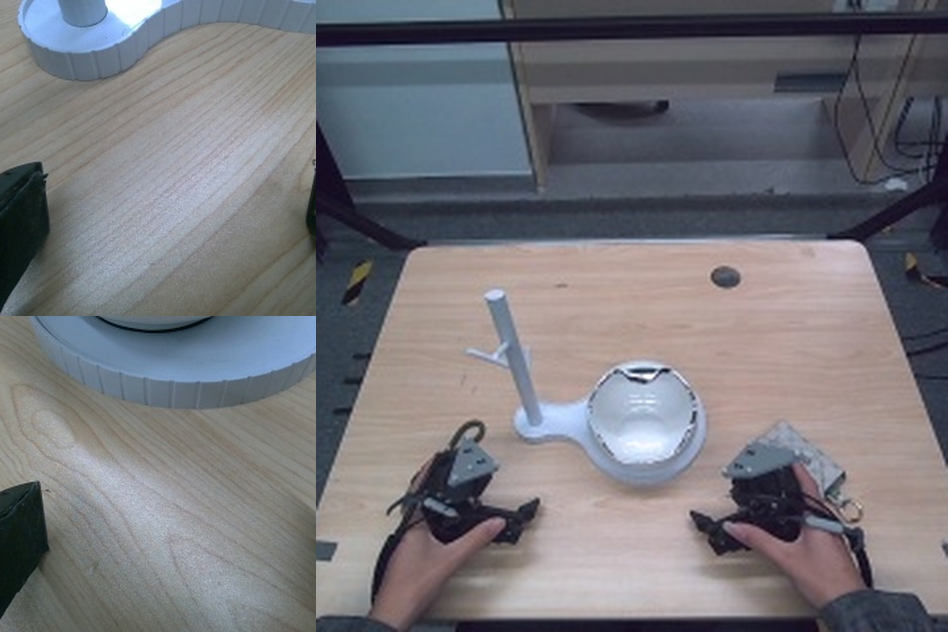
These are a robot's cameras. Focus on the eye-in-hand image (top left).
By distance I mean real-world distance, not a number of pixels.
Question: How far is the spot at pixel <196, 162> located from the spot at pixel <282, 143>?
Answer: 3 centimeters.

Question: How far is the spot at pixel <91, 169> located from the spot at pixel <83, 131>?
Answer: 2 centimeters.

Question: How far is the spot at pixel <192, 67> located from the spot at pixel <143, 93>?
Answer: 3 centimeters.

Question: How much distance separates the camera from the spot at pixel <91, 169>?
Answer: 10 centimeters.

Question: I want to know how far the spot at pixel <196, 162> is from the camera.
Answer: 11 centimeters.

